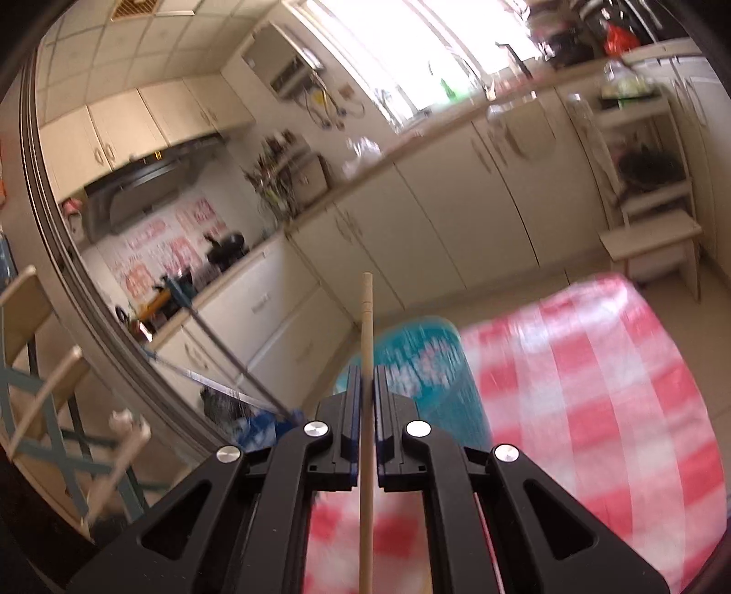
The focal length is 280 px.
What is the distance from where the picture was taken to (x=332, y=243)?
1.434 m

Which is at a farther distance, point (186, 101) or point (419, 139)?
point (186, 101)

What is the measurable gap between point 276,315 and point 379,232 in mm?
647

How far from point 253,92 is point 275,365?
1.913 meters

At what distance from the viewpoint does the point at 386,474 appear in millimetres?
65

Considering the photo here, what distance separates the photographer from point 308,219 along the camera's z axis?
1.393 metres

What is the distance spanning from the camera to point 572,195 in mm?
803

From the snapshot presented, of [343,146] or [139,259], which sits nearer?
[139,259]

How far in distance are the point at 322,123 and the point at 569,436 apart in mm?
1928

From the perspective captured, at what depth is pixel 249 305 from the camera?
1.242 metres

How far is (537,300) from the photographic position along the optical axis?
39.88 inches

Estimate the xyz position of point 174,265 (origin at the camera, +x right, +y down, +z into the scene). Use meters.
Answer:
(-1.204, -0.257, 1.446)

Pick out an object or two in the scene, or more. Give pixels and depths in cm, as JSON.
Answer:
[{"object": "checked table", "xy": [594, 389], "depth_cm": 23.3}, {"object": "teal basket", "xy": [425, 366], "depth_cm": 29.9}]

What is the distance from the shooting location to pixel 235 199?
187.7cm

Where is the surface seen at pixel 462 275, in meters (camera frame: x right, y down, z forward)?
(0.442, -0.142, 1.253)

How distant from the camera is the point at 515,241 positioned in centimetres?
103.7

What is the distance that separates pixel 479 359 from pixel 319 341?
1.203 m

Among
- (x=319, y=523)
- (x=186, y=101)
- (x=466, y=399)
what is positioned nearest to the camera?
(x=466, y=399)
